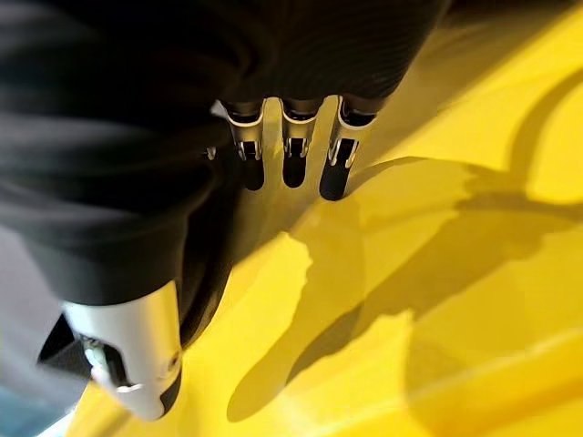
Prompt: camera to the spot at pixel (552, 197) distance pls
(in centimeters) Answer in a sentence.
Response: In this image, the depth of the spot at pixel (552, 197) is roughly 10.9 cm.

Prompt: distance camera the spot at pixel (451, 215)
(in centimeters) Answer in a sentence.
Response: The camera's distance to the spot at pixel (451, 215) comes out to 13.0 cm.

Prompt: quick q: the spot at pixel (373, 97) farther from cam than the spot at pixel (301, 144)? True or false?
Response: False

Prompt: how much further back is the spot at pixel (385, 403) compared to the spot at pixel (414, 25)
(in centimeters) Answer in a sentence.
Response: Along the optical axis, the spot at pixel (385, 403) is offset behind the spot at pixel (414, 25) by 4.9 cm.

Prompt: Please tell me the depth of the spot at pixel (459, 178) as seen from the camera. (in centimeters) Answer in a sentence.
Response: Looking through the camera, the spot at pixel (459, 178) is about 13.6 cm away.

